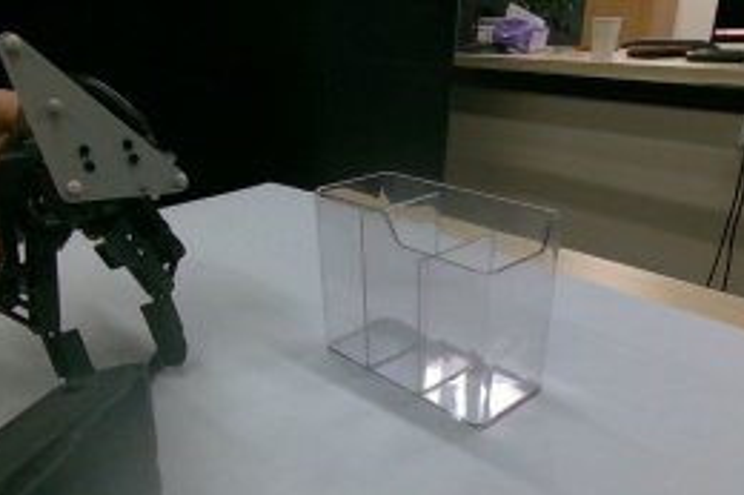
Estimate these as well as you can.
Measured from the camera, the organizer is 35.7 cm away.
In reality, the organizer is 12.8 cm wide.
